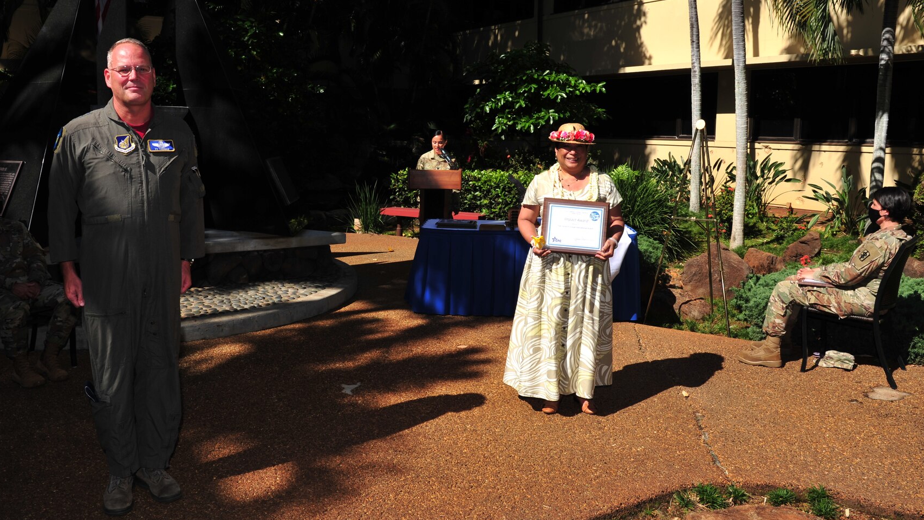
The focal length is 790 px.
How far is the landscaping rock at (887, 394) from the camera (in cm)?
563.7
